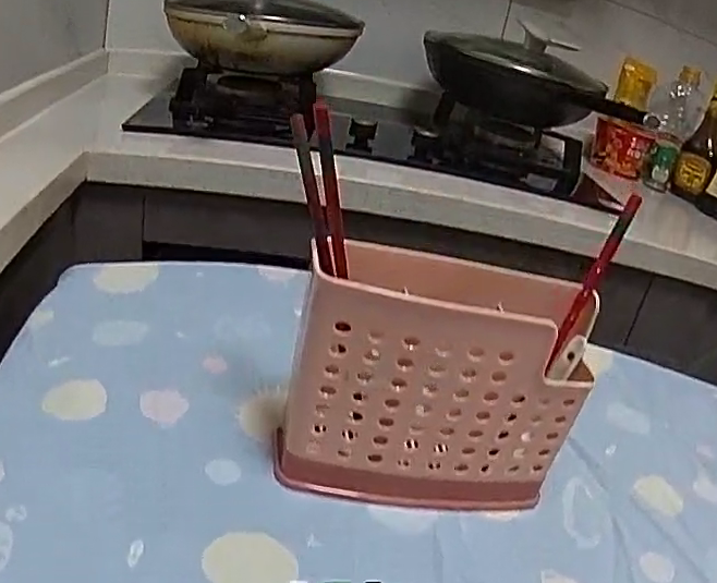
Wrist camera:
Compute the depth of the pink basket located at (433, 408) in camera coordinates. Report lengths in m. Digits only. 0.385
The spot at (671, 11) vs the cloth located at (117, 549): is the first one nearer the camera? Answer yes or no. no
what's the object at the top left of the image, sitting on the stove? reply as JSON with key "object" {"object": "frying pan with a lid"}
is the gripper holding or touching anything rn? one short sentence No gripper is clearly visible in the photo, and nothing is seen being held.
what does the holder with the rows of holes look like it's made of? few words pink plastic
